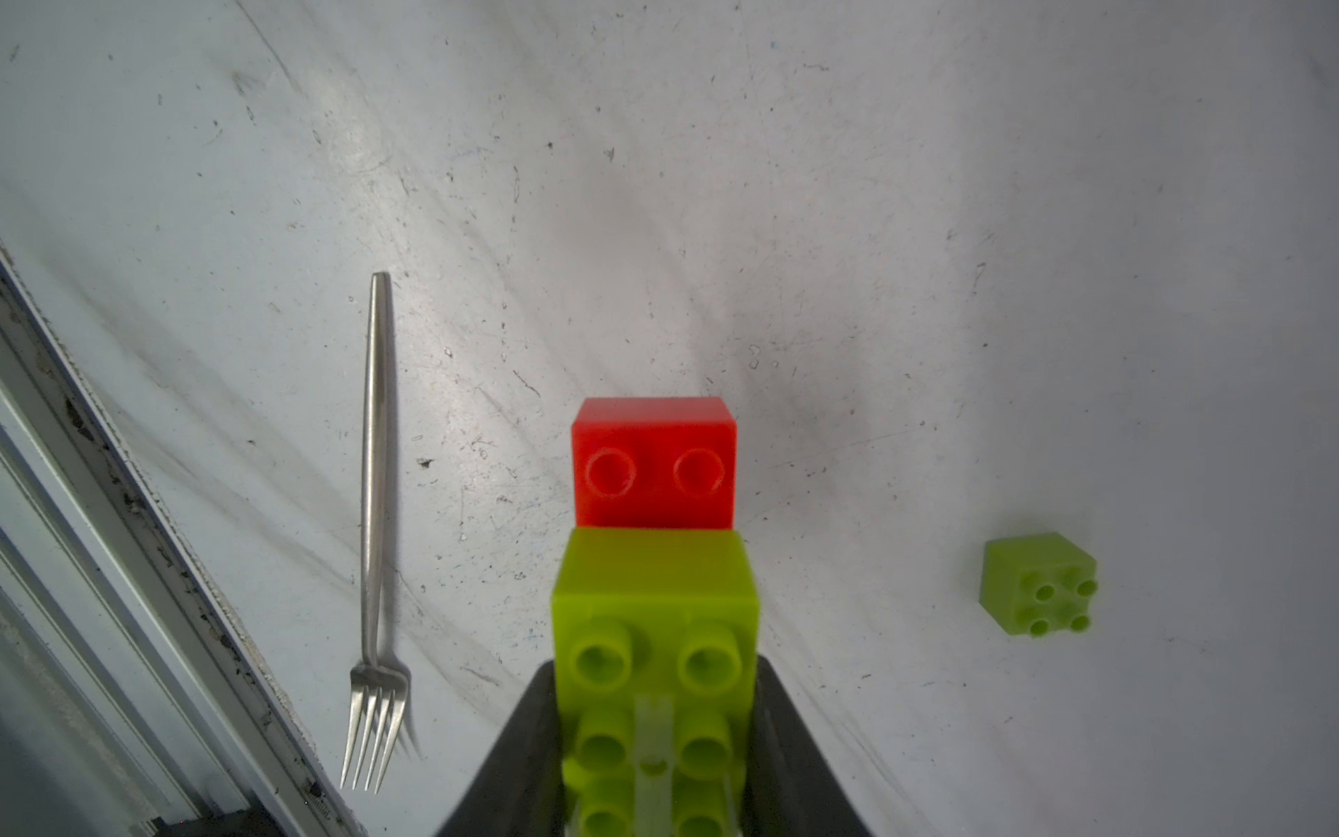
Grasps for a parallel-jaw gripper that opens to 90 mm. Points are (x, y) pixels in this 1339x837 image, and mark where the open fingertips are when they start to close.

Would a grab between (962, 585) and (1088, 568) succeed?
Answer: Yes

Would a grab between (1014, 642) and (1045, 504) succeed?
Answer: Yes

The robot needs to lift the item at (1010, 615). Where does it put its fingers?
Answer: [[1012, 647], [1045, 498]]

